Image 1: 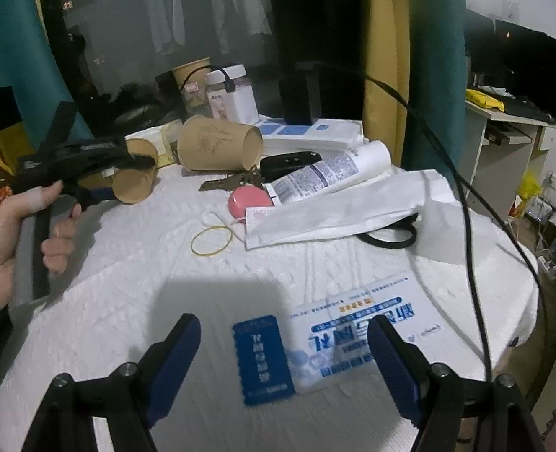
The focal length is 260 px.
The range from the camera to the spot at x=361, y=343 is 5.2 inches.
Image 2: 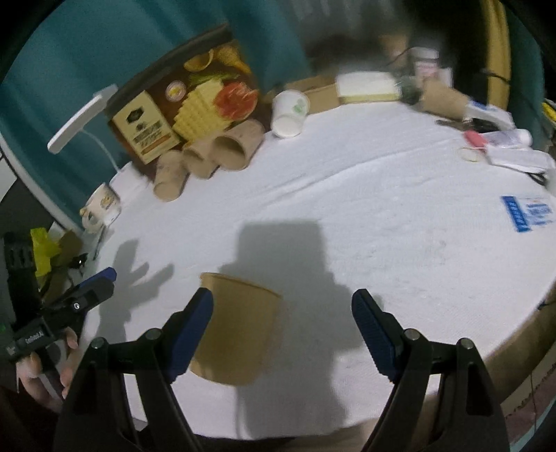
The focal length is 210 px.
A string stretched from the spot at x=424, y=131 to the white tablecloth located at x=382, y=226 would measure 8.5 inches.
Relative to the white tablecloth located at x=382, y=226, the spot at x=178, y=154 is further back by 7.1 inches.
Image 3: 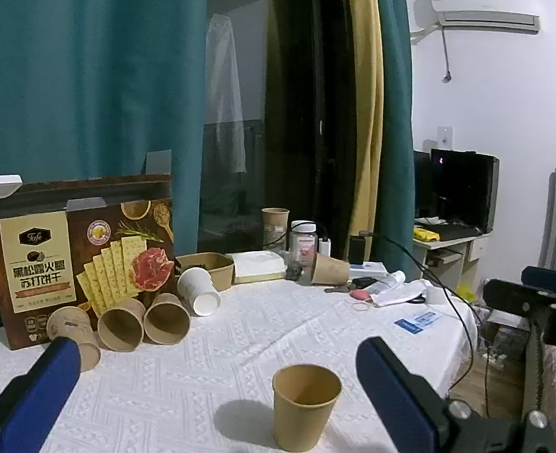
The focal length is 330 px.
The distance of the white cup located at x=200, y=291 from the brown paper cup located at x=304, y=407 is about 14.4 inches.
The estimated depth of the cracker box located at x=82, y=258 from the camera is 18.1 inches.
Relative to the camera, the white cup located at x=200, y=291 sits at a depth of 23.2 inches.
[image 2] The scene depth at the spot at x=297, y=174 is 11.8 inches.
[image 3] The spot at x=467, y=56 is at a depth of 72.1 inches.
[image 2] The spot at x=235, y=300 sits 5.6 inches from the camera.
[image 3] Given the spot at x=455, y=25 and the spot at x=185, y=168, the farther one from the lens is the spot at x=455, y=25.
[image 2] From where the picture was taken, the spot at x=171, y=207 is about 14.6 inches away.
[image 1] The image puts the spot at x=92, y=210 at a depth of 12.9 inches.
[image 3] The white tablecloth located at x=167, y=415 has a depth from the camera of 12.9 inches.
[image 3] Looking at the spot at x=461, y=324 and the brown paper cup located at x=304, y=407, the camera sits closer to the brown paper cup located at x=304, y=407.
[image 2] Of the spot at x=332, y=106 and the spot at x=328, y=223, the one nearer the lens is the spot at x=328, y=223.
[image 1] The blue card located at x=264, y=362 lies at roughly 5.2 inches from the camera.
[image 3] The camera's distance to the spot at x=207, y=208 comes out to 65.9 inches.
